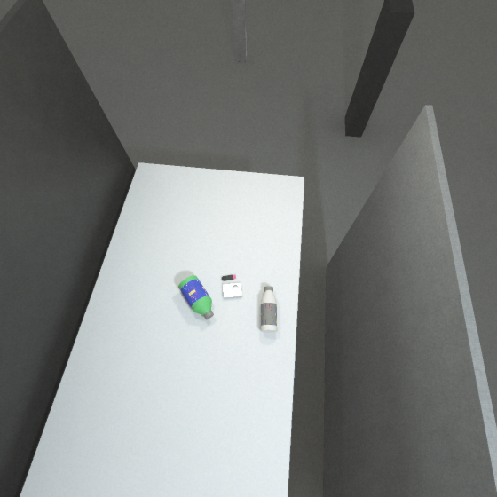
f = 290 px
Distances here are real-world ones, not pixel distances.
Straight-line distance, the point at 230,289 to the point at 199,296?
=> 11.2cm.
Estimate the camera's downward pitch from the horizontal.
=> 65°.
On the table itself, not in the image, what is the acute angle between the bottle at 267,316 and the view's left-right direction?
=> 89°.
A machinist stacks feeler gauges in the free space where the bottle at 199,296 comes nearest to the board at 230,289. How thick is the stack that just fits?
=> 3.9cm.
